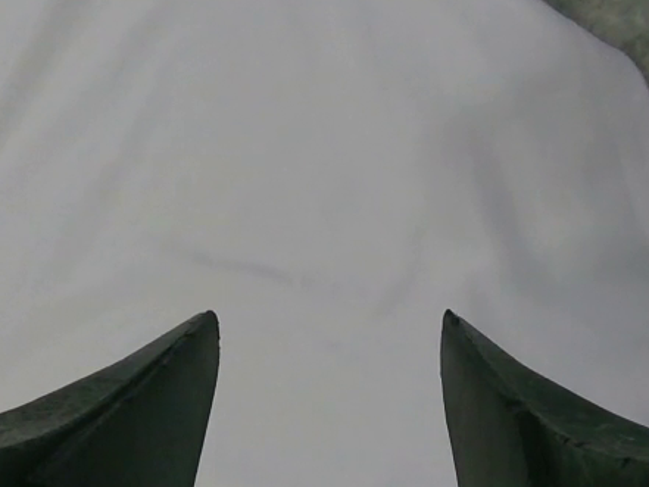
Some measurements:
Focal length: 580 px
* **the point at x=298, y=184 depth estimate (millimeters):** 282
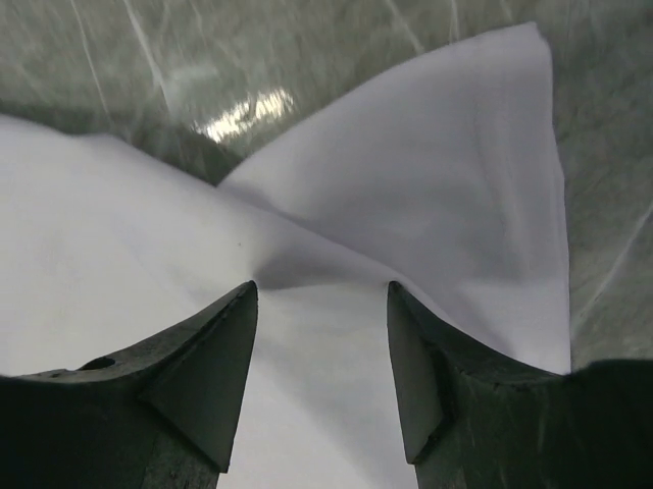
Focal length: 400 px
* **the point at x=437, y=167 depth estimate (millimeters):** 134
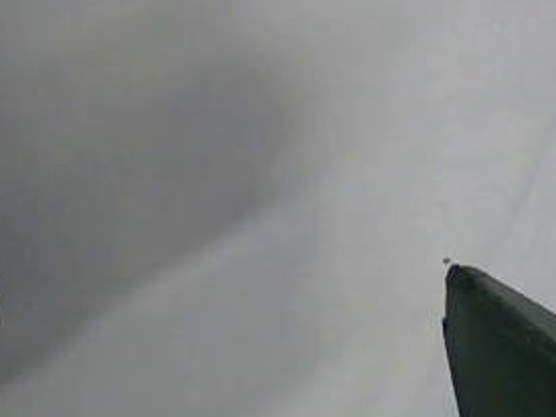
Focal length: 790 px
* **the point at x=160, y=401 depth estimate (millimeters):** 190
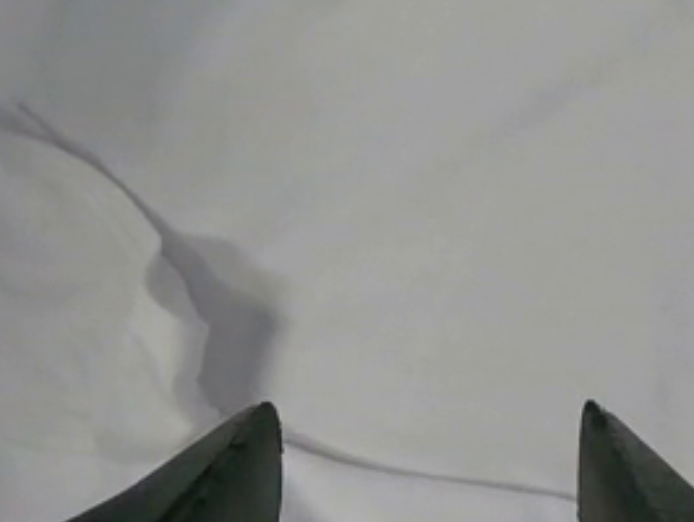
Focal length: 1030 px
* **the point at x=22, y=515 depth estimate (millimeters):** 431
